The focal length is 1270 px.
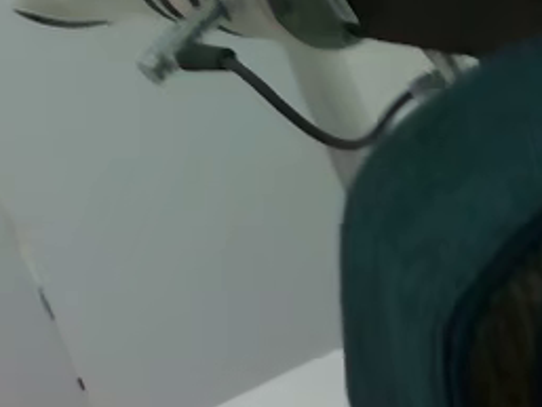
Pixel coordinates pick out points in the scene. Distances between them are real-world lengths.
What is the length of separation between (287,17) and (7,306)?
101.4cm

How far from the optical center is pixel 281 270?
132.8 centimetres

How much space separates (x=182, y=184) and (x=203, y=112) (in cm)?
7.9

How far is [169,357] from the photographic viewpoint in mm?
1356

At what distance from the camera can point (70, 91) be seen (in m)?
1.304

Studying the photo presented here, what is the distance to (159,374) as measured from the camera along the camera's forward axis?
4.465 ft

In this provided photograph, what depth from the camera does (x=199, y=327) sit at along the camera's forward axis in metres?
1.347

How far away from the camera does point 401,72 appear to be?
115.5 centimetres

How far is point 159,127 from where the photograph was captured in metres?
1.305

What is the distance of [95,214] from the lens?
1.330 meters

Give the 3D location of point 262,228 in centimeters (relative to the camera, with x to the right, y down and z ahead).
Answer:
(-0.9, 2.6, 132.0)

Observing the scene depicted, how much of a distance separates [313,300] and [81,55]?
0.348 meters

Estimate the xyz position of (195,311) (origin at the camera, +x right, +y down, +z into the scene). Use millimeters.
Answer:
(-80, 113, 1344)

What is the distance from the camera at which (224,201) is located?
131.7cm

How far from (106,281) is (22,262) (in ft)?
0.306

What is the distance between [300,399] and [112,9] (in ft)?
1.094

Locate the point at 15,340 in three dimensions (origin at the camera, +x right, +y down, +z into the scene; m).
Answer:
(-0.271, 0.146, 1.357)
